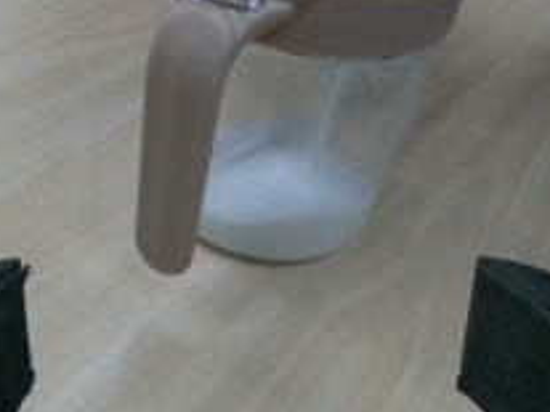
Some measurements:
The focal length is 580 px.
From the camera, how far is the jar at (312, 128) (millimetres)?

163

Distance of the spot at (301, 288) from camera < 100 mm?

No

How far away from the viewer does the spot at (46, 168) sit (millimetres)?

212

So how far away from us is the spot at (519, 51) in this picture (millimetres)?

349

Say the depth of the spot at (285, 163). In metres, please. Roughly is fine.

0.17

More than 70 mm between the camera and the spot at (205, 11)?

Yes

